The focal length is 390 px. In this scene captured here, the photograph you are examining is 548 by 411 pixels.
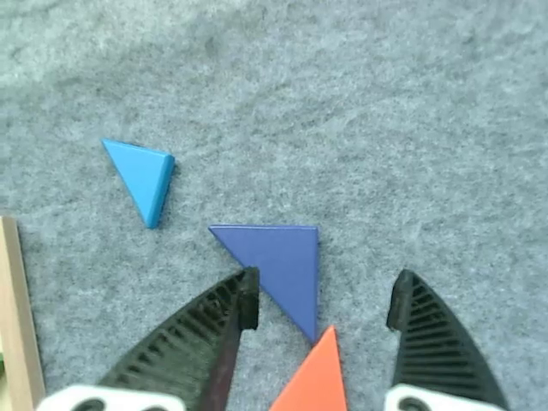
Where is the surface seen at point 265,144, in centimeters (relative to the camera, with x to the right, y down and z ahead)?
(-0.8, -2.8, 17.7)

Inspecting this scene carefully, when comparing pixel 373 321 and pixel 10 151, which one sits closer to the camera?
pixel 373 321

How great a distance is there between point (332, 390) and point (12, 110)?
201 mm

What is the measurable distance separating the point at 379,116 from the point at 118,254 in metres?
0.134

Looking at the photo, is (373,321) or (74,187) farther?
(74,187)

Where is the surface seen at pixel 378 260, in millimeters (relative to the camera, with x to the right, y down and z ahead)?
(41, 23, 165)

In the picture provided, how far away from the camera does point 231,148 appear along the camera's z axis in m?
0.179

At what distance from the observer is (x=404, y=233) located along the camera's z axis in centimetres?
16.5

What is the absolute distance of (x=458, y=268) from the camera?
16.1 cm

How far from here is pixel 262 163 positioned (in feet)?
0.578

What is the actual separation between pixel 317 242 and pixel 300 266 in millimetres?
12

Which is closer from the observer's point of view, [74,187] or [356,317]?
[356,317]

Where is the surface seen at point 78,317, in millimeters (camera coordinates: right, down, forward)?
(-93, 50, 176)

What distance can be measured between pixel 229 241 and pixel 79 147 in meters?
0.090

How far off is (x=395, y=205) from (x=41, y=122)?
174 millimetres

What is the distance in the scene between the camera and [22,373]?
166 mm

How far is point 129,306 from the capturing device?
0.571 ft

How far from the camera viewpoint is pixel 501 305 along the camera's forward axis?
0.157 metres

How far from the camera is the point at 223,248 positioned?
17.2 centimetres

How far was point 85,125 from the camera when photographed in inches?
7.41
